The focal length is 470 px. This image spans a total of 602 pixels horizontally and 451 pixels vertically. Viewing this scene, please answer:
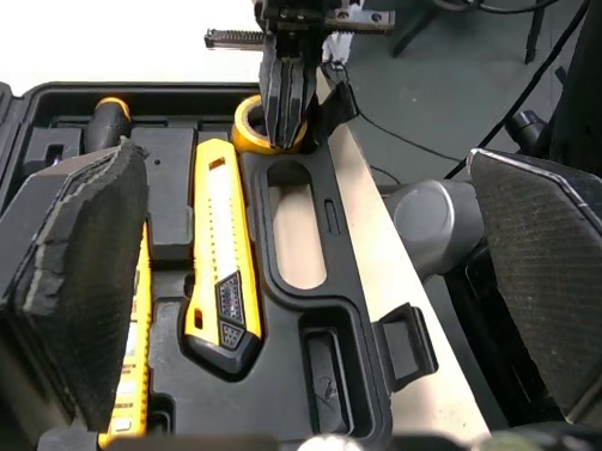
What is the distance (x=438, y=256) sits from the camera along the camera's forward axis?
448 millimetres

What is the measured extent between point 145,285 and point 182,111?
129mm

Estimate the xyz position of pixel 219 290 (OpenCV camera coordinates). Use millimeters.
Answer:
(-39, 31, 228)

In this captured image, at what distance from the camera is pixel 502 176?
0.090 meters

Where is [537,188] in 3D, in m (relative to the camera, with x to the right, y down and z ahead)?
(0.039, -0.006, 0.078)

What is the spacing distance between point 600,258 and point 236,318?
6.83 inches

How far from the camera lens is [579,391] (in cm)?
7.1

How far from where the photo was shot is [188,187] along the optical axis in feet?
0.850

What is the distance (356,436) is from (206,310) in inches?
3.38

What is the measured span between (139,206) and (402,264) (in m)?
0.223

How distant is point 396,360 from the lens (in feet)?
0.678

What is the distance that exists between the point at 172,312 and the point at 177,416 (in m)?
0.047

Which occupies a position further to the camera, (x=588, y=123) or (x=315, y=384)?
(x=588, y=123)

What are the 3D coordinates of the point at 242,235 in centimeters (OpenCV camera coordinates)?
(-3.1, 0.5, 24.8)

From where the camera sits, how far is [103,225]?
2.78 inches

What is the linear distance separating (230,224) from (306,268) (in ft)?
0.154

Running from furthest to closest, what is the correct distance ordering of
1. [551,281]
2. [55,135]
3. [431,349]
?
1. [55,135]
2. [431,349]
3. [551,281]

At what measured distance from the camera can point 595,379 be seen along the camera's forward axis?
0.224ft

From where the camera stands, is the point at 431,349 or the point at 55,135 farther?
the point at 55,135

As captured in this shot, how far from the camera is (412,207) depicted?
18.84 inches

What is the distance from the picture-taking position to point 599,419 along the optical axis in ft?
0.228

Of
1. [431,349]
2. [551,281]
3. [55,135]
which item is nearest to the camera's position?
[551,281]
